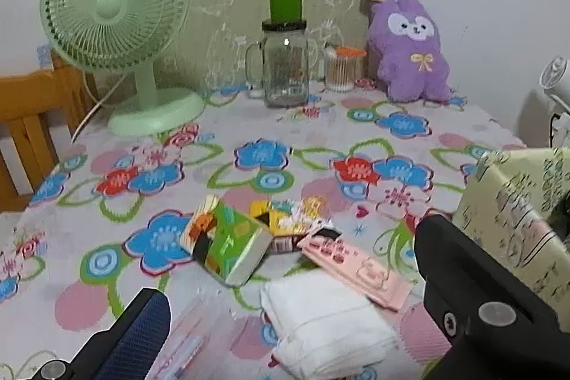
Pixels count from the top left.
Which way in the image, up or down, should the robot move the folded white cloth at pixel column 329, row 325 to put it at the pale yellow fabric box at pixel column 510, row 211?
=> Up.
In the image, does the purple plush appear up or down from the pink packet?
=> Up.
Getting the purple plush to the green fan means moving it which way on screen, right or left?
=> Left.
Judging by the image, which way, down or up, should the green tissue pack go to reach the green fan?
=> Up.
The green tissue pack is the goal; which way does the purple plush move relative to the camera: farther or closer?
=> Closer.
How does the green fan compare with the pale yellow fabric box at pixel column 510, row 211 in distance from the camera? Answer closer or farther.
=> Farther.
Which direction, right or left, would a robot push the green tissue pack to get it to the folded white cloth at pixel column 329, row 325?
=> Right.
right or left: where does the pale yellow fabric box at pixel column 510, row 211 have to go to get to the green tissue pack?
=> Left.
